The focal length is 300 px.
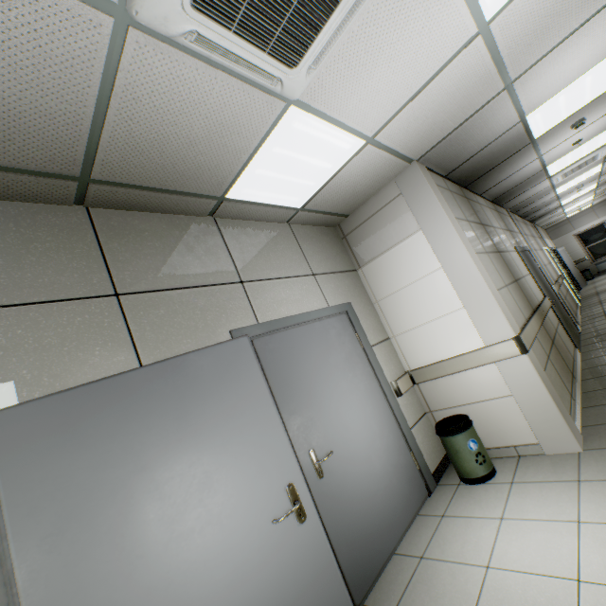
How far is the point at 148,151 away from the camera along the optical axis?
189cm

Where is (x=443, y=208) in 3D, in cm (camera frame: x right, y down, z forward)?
(154, -103, 331)

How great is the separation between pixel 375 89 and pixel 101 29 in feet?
5.54

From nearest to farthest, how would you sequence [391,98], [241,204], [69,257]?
1. [69,257]
2. [391,98]
3. [241,204]

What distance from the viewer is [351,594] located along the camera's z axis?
7.00 feet

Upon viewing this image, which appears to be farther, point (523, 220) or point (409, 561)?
point (523, 220)

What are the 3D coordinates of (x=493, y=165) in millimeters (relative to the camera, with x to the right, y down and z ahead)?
(2839, -2050, 4508)

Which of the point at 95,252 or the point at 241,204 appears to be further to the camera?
the point at 241,204

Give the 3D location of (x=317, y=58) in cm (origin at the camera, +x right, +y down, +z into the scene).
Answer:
(8, -139, 172)

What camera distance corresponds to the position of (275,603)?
1.59 m

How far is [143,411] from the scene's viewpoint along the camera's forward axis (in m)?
1.63

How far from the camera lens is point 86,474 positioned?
1416mm

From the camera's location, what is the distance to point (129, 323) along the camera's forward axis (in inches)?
77.5

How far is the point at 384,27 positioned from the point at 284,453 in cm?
264

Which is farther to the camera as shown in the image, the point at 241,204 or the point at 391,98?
the point at 241,204

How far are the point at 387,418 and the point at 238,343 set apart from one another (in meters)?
2.00

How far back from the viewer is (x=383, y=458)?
9.54 feet

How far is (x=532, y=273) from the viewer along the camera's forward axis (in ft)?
19.2

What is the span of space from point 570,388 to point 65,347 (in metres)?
5.11

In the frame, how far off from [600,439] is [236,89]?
13.7 feet

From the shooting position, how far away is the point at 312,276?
11.3ft

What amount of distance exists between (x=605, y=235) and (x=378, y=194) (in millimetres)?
18423

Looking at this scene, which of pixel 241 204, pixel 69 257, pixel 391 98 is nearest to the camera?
pixel 69 257
